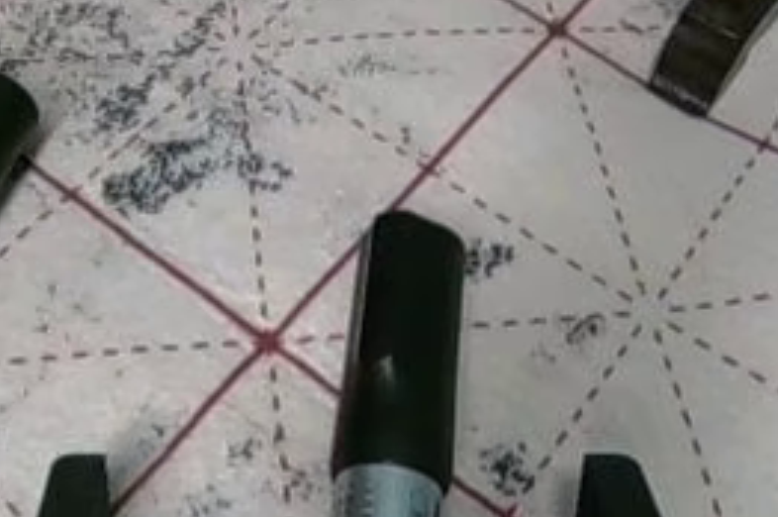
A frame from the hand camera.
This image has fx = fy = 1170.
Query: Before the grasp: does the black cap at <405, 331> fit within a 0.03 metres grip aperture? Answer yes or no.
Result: yes
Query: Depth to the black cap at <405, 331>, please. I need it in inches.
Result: 7.5 inches
